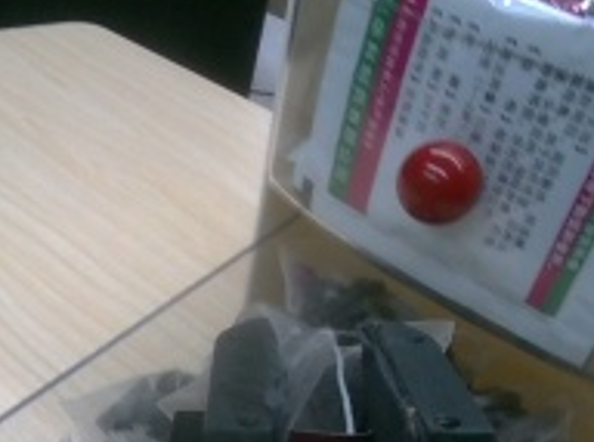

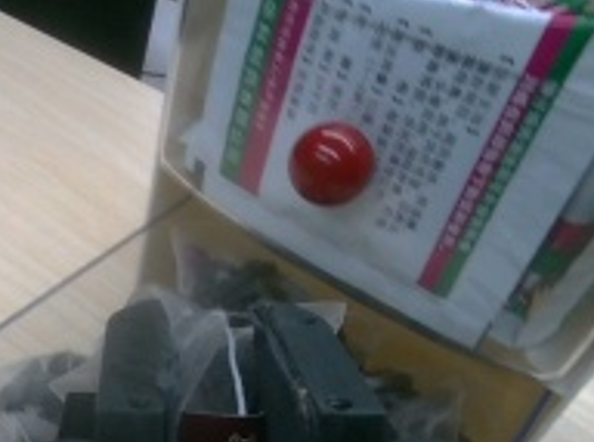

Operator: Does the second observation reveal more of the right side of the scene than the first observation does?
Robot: yes
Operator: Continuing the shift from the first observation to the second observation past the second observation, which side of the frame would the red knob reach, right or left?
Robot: left
